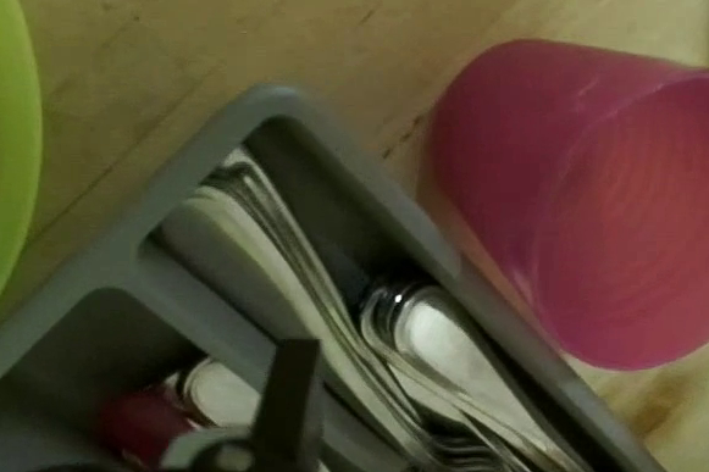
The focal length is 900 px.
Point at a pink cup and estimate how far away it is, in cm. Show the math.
Location: (613, 175)
Endpoints: (577, 357), (636, 56)
Size in pixels = √((636 - 577)² + (357 - 56)²) = 307 px
Real size ≈ 7.3 cm
Distance from the camera = focal length × real size / size in pixels = 900 × 7.3 / 307 = 21.4 cm
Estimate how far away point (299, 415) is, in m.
0.129
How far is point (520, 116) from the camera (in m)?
0.221
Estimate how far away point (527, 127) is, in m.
0.215
